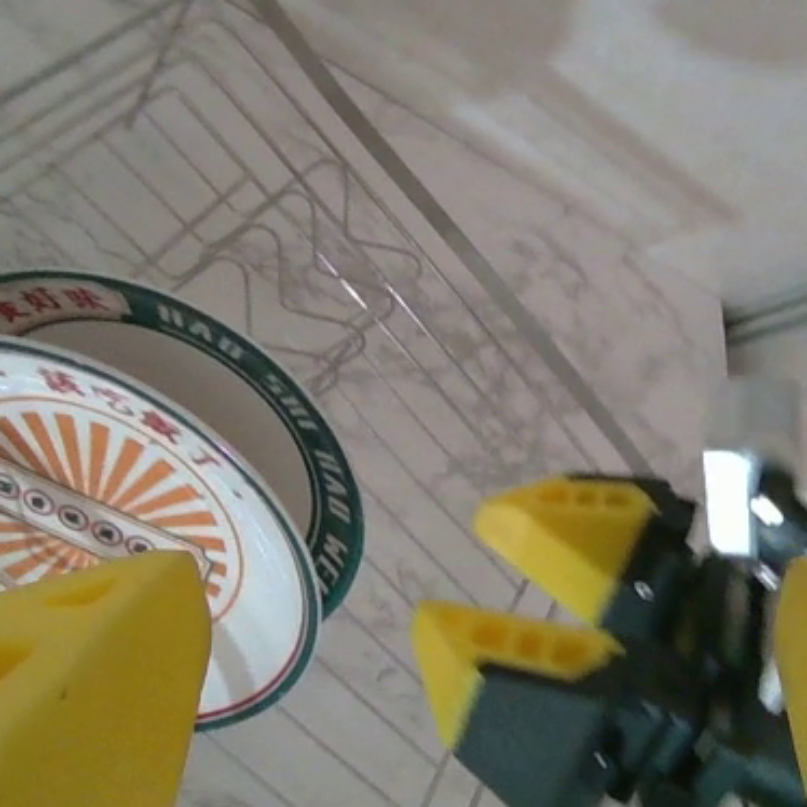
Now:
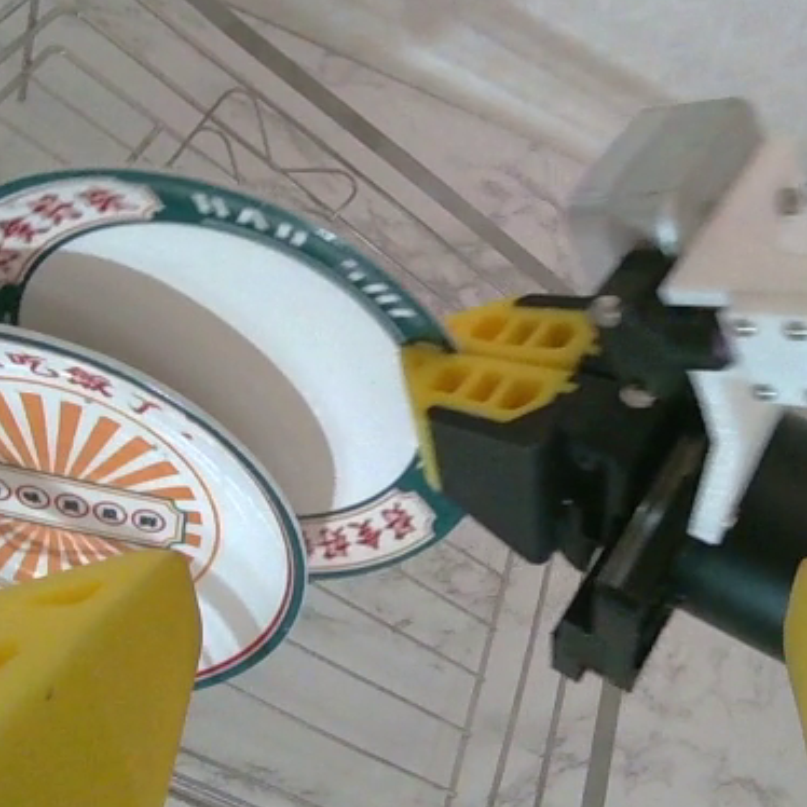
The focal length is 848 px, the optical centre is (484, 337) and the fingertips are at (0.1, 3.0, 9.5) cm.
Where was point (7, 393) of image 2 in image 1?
[79, 420]
